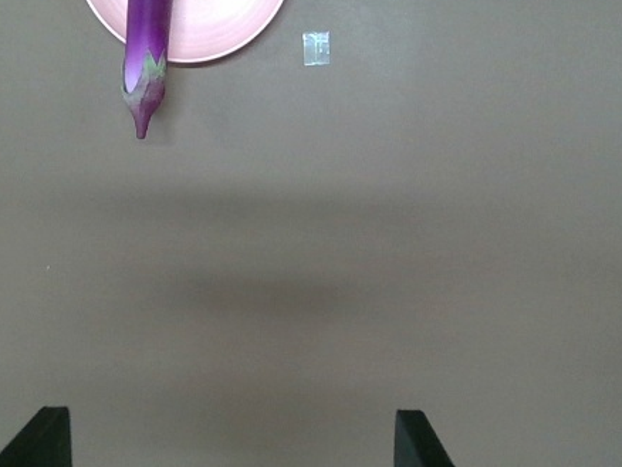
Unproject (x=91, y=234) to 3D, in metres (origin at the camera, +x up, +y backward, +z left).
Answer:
(-0.002, -0.541, 0.222)

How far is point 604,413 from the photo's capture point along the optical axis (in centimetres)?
61.4

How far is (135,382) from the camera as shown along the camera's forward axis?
0.581 metres

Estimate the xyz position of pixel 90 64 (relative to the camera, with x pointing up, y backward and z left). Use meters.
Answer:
(0.161, -0.502, 0.210)

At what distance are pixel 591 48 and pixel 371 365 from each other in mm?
375

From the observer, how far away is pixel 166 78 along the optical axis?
20.09 inches

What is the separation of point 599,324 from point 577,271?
64 mm

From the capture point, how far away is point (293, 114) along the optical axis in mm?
525

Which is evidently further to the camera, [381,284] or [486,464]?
[486,464]

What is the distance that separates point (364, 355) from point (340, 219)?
0.486 ft

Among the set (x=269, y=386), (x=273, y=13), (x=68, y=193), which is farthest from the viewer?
(x=269, y=386)

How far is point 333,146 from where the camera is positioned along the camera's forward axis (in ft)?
1.752

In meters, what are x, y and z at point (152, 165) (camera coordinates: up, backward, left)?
(0.067, -0.528, 0.156)

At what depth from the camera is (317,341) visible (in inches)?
22.82

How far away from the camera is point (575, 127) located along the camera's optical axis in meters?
0.542

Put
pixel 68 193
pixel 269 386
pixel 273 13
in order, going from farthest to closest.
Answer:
pixel 269 386 > pixel 68 193 > pixel 273 13

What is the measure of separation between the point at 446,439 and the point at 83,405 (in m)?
0.395

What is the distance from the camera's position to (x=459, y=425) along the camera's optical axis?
0.610 meters

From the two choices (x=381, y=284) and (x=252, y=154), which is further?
(x=381, y=284)

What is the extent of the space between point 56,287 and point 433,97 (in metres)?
0.424

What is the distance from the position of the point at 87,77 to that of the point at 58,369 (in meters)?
0.308

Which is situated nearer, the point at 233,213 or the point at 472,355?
the point at 233,213

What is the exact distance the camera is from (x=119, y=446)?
59.8cm
